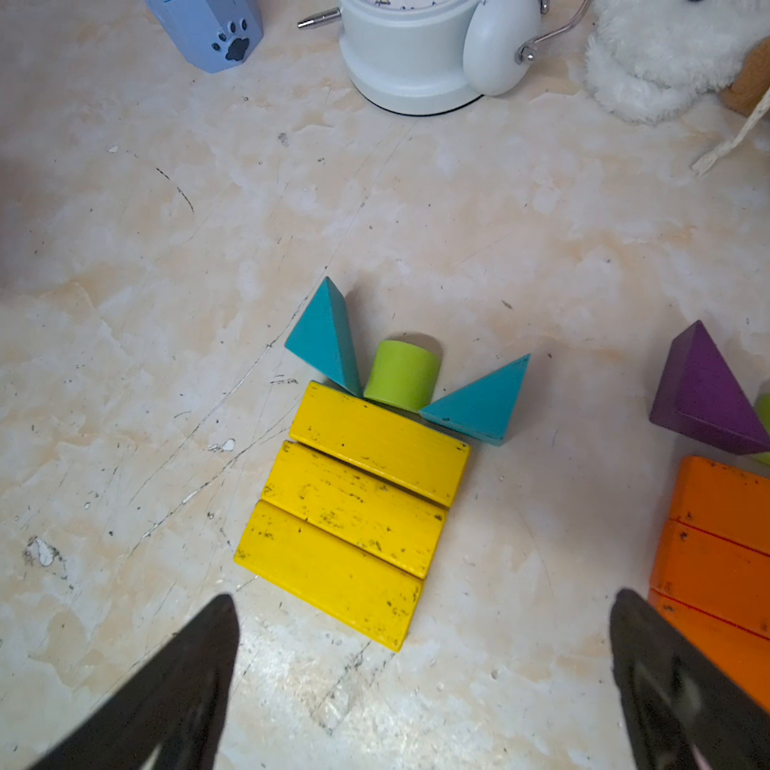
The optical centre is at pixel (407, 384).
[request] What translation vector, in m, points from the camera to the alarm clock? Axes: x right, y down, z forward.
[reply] (0.007, -0.166, 0.236)
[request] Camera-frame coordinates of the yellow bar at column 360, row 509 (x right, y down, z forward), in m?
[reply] (-0.027, 0.058, 0.208)
